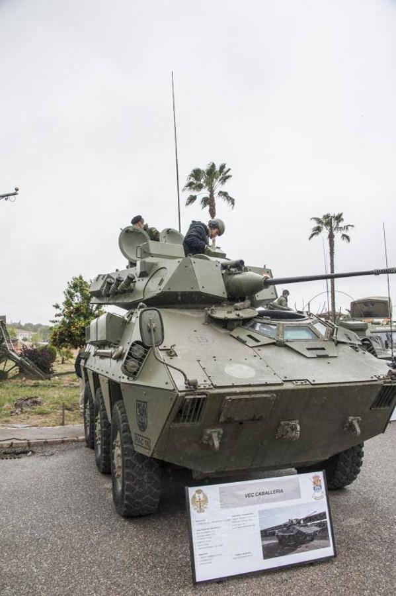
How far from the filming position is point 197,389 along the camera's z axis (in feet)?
13.2

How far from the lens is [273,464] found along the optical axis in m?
4.84

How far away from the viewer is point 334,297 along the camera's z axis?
19.5m

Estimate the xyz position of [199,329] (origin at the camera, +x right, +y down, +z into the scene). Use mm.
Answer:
(21, 333, 5301)

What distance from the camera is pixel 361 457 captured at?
18.7 ft

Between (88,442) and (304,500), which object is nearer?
(304,500)

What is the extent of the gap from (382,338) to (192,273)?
35.1 ft

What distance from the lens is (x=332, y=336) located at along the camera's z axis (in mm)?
5457

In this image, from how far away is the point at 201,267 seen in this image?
586cm

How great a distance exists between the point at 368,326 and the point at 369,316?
564cm

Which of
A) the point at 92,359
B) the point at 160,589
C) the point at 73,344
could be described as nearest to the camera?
the point at 160,589

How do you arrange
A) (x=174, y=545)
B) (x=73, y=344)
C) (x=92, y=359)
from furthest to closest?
(x=73, y=344), (x=92, y=359), (x=174, y=545)

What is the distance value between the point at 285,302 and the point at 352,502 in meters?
2.69

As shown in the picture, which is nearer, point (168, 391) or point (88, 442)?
point (168, 391)

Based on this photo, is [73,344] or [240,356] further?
[73,344]

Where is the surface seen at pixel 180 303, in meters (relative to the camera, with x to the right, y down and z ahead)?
(-0.21, 0.07, 5.88)

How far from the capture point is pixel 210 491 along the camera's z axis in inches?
154

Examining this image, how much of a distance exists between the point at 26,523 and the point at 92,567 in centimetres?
127

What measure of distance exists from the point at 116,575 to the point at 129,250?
5.08 meters

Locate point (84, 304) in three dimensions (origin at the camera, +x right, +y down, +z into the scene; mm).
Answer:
(-4331, 241, 19141)

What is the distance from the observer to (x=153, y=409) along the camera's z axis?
170 inches

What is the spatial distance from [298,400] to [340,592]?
4.80 feet

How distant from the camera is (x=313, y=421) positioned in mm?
4625
